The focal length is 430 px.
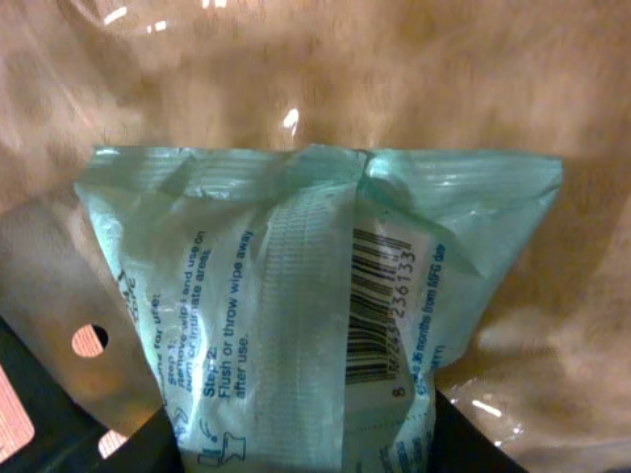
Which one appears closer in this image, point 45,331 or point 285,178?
point 285,178

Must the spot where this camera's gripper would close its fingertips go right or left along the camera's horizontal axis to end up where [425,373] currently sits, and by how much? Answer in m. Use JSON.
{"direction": "right", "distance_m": 0.019}

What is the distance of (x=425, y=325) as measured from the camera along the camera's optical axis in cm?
6.6

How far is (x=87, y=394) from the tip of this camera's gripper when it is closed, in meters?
0.053

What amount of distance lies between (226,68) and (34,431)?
0.290ft

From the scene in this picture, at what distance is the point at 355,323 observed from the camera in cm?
6.5

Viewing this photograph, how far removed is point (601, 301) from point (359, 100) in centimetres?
5.8

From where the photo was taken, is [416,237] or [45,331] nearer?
[416,237]

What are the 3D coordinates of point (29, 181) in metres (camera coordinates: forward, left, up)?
(0.090, 0.061, 0.012)

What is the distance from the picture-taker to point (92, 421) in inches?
4.01

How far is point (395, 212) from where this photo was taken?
67 millimetres

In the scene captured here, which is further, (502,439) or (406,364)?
(502,439)

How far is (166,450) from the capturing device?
0.062 m

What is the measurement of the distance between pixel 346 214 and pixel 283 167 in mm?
16

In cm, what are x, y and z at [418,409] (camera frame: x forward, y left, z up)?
(6.7, -1.6, -2.7)

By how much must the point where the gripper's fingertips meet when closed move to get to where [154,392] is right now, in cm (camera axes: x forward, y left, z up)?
(1.0, 3.8, -0.5)

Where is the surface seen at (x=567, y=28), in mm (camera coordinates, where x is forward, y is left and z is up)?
(70, -41, 34)

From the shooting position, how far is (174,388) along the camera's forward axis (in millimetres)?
68

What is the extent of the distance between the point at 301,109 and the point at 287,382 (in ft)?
0.174

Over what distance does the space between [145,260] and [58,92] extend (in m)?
0.044

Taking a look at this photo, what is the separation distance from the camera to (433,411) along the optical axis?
6.9 cm

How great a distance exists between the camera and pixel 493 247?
6.8 centimetres

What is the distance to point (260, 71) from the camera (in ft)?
0.285

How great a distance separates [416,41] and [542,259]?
4.6 centimetres
